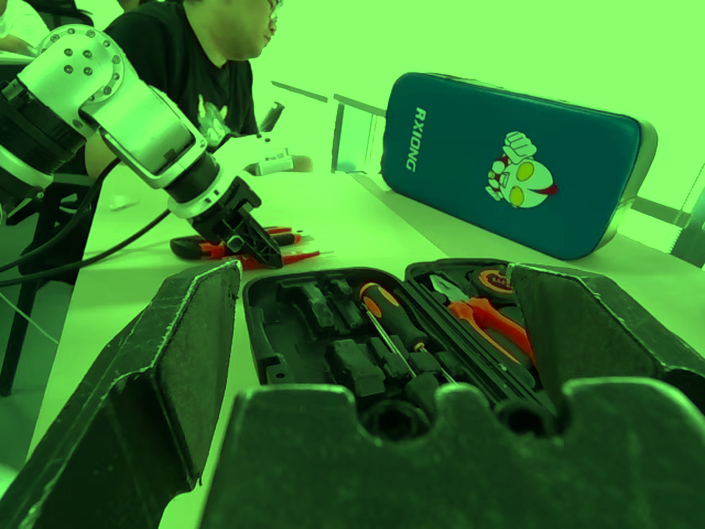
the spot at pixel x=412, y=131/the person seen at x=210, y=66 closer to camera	the spot at pixel x=412, y=131
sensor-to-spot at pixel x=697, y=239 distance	0.78 meters
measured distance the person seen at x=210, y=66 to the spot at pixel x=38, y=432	0.89 meters
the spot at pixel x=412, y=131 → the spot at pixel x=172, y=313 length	0.65 meters
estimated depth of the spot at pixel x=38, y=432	0.23 meters
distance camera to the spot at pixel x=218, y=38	0.93 meters
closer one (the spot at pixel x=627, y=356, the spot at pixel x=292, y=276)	the spot at pixel x=627, y=356
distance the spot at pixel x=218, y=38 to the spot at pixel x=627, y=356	1.05 meters
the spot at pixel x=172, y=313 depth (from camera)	0.07 meters
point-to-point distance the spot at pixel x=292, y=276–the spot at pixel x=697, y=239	0.80 meters
